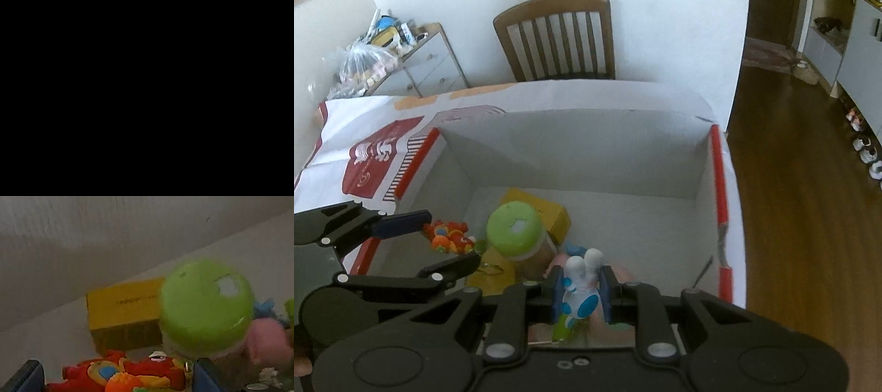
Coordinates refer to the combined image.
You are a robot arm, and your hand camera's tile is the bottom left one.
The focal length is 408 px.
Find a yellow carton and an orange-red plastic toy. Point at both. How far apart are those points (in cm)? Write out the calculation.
Yellow carton: at (125, 311), depth ≈ 23.7 cm
Orange-red plastic toy: at (117, 379), depth ≈ 14.4 cm
Gap in the image plane ≈ 1.6 cm
Depth gap = 23.7 − 14.4 = 9.3 cm
Distance = √(gap in the image plane² + depth gap²) = √(1.6² + 9.3²) = 9.4 cm
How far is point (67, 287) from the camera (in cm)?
27.6
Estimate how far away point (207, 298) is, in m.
0.176
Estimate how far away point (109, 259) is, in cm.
27.4
